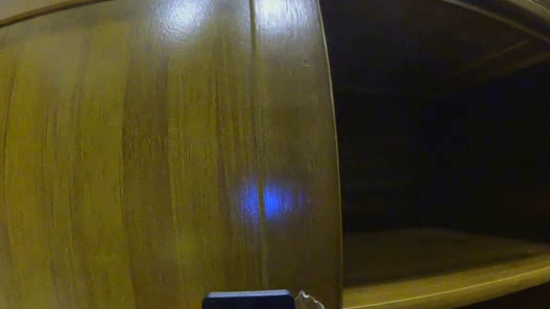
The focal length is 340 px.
The spot at pixel (192, 99) appears at a camera distance of 12.7 centimetres.
The distance between the lens and the spot at pixel (239, 41) is 13.5 centimetres.
The photo places the spot at pixel (0, 91) at a depth of 11.4 centimetres.
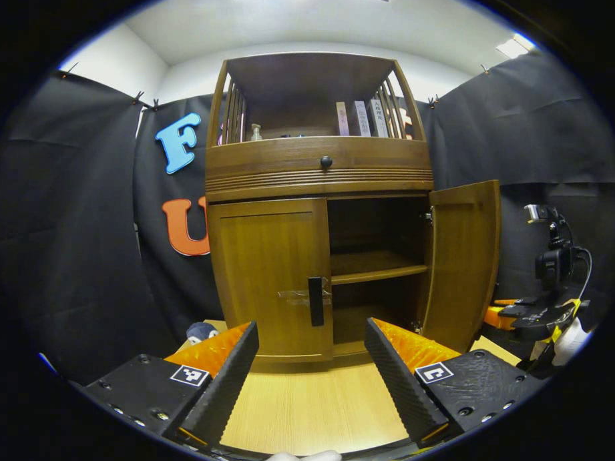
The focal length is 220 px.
The spot at pixel (461, 310) appears at a camera distance of 33.1 centimetres.
The distance between the lens and the spot at pixel (342, 261) is 63.8 centimetres.
The photo places the spot at pixel (143, 274) at a depth of 74.8 centimetres.
